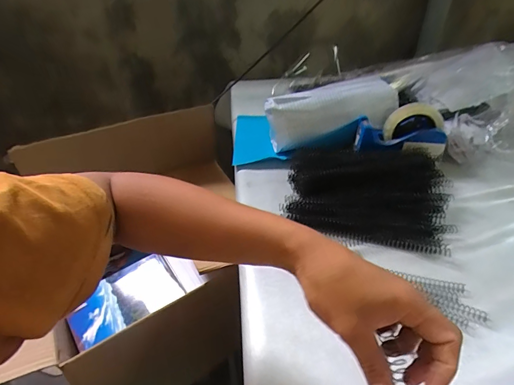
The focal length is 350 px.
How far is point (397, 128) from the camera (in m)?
0.61
